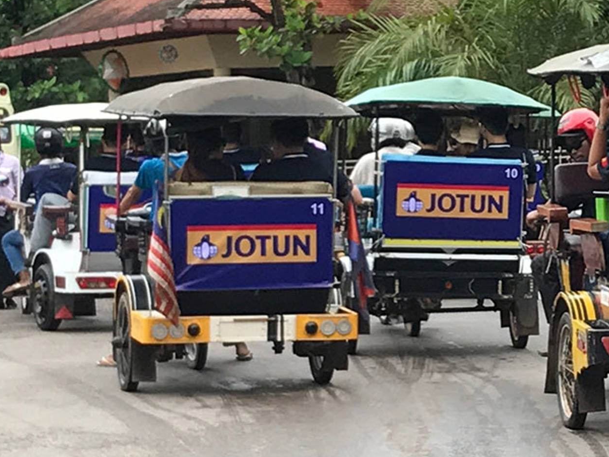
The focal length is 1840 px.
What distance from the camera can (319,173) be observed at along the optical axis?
13145 millimetres

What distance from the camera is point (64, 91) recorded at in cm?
3746

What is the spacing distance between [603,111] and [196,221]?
2.96 metres

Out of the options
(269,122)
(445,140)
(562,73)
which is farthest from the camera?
(445,140)

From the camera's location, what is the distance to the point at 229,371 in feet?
45.9

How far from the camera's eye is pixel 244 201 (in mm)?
12524

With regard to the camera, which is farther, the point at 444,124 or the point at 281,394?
the point at 444,124

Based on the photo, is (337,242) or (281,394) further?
(337,242)

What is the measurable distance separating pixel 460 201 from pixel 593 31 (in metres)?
10.2

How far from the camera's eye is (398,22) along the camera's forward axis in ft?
86.6

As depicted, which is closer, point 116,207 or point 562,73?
point 562,73

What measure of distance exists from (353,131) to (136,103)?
41.5 feet

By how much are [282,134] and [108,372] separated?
2.29 metres

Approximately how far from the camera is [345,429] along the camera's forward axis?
1105cm

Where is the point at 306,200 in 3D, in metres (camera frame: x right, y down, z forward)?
(0.01, -0.19, 12.70)

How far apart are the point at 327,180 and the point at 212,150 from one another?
86 cm

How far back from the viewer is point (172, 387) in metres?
13.0

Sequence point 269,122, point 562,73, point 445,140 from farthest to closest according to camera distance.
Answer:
point 445,140 > point 269,122 > point 562,73

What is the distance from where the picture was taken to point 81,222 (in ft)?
56.5

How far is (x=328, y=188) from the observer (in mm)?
12891

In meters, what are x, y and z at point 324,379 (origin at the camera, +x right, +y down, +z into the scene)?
(0.14, 1.07, 13.10)

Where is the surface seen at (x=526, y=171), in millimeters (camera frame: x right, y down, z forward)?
(1955, -498, 16247)

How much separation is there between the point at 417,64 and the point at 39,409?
14.1 metres
